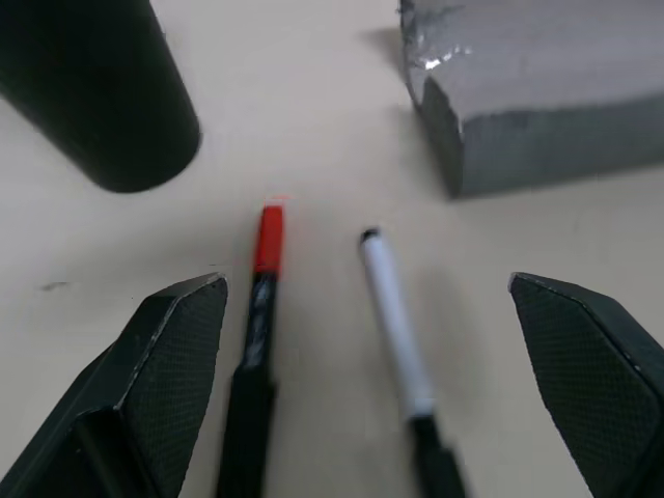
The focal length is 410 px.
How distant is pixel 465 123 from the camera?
15.0cm

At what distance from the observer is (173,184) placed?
188 millimetres

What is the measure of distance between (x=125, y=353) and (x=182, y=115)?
144 millimetres

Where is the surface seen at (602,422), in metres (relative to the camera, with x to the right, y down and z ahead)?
(0.045, 0.029, 0.067)

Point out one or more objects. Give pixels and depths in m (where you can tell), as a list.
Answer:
- case (530, 104)
- cup (98, 93)
- red marker (266, 272): 0.150 m
- white marker (393, 315): 0.140 m

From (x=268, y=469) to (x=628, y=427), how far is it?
9.3 centimetres

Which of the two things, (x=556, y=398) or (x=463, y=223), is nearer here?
(x=556, y=398)

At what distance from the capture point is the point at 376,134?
19.0cm

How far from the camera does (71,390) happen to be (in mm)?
61

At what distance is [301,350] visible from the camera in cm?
13.7

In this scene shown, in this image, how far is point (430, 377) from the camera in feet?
0.417

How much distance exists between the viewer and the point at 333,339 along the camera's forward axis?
13.8cm

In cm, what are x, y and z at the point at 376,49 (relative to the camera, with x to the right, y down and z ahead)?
(2.4, -11.1, 22.5)

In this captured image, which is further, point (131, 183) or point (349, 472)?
point (131, 183)

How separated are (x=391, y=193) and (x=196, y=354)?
11.2cm

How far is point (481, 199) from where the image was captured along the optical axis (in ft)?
0.537

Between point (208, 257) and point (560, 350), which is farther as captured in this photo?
point (208, 257)

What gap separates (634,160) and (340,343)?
0.139 m
